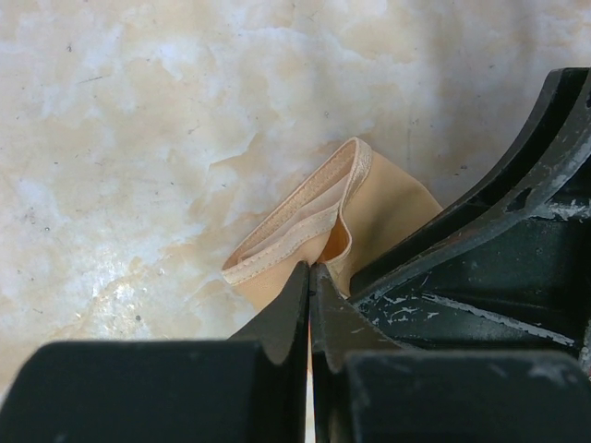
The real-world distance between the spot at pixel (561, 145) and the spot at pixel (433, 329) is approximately 7 centimetres.
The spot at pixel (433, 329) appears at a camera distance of 14 centimetres.
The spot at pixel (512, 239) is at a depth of 12 centimetres.
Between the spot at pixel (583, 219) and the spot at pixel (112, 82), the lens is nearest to the spot at pixel (583, 219).
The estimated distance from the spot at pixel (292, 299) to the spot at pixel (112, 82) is 14 centimetres.
